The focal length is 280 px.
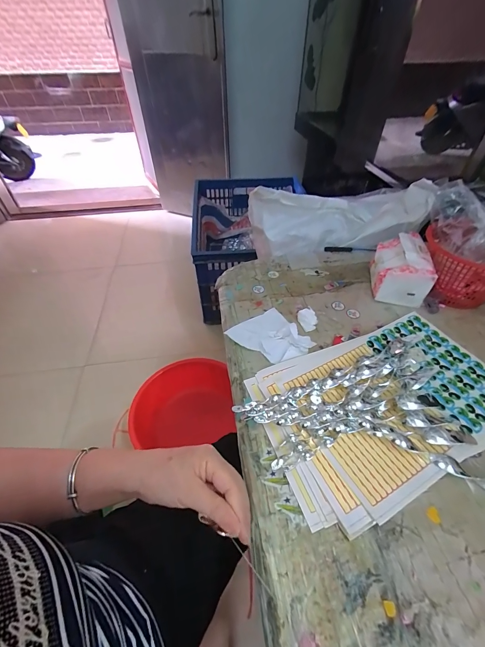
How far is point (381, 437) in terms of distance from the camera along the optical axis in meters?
0.392

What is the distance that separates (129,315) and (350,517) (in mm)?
1891

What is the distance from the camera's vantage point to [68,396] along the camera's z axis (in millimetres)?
1352

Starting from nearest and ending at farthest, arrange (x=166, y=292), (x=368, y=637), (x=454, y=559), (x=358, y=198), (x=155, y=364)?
(x=368, y=637) < (x=454, y=559) < (x=358, y=198) < (x=155, y=364) < (x=166, y=292)

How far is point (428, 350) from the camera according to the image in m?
0.499

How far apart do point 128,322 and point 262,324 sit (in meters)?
1.636

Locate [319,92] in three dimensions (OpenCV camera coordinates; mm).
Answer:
(444, -1323, 1623)

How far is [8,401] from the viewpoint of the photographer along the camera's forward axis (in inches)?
50.76

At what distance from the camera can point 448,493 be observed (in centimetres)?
35.3

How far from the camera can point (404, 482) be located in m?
0.353

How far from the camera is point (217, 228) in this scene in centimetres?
197.8

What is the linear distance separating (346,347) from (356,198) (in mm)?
620

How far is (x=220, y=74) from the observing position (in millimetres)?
2074

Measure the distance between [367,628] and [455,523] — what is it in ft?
0.507

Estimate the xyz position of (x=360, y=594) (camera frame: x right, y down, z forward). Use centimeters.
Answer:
(12.3, 28.3, 29.5)

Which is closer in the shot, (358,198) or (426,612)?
(426,612)

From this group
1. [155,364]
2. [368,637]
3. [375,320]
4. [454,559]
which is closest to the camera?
[368,637]

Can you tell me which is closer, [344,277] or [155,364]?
[344,277]

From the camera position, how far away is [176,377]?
45.50 inches

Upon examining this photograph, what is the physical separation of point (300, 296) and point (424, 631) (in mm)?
505

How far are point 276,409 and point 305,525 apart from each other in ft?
0.449

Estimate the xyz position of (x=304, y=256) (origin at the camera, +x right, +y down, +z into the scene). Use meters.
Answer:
(0.160, -0.173, 0.734)

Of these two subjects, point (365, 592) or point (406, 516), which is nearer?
point (365, 592)
